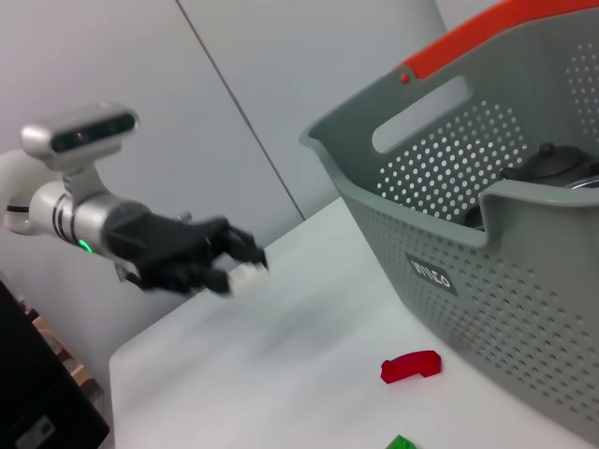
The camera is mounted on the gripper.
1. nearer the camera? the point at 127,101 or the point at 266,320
The point at 266,320.
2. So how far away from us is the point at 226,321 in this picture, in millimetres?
722 millimetres.
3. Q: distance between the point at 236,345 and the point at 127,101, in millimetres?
369 millimetres.
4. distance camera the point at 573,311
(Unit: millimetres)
261 millimetres.
